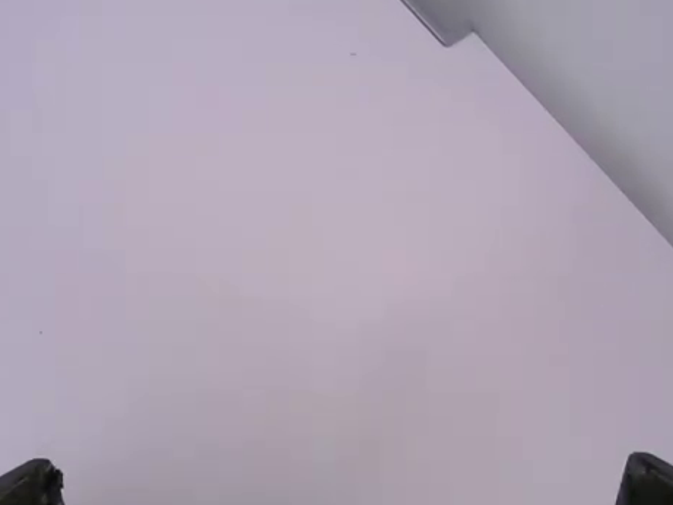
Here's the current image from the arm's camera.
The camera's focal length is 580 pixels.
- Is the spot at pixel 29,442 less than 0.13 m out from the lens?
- No.
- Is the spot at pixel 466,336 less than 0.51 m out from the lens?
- Yes.
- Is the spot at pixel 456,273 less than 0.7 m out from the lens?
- Yes.
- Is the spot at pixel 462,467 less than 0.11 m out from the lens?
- No.
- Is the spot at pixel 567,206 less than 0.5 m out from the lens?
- Yes.
